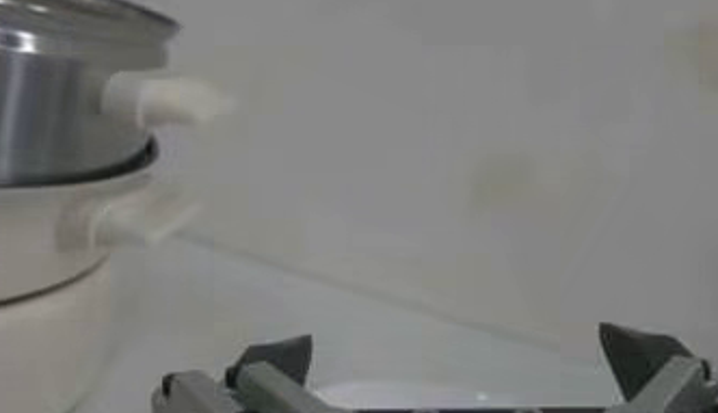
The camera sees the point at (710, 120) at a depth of 25 inches.
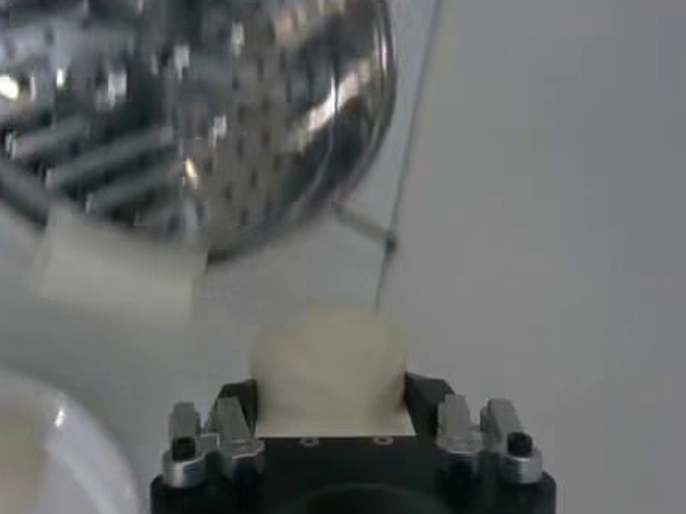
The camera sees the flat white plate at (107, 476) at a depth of 16 inches.
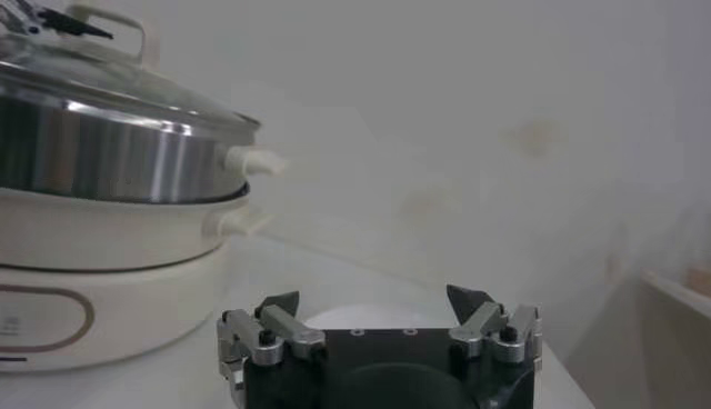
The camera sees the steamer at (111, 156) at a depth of 10 inches.
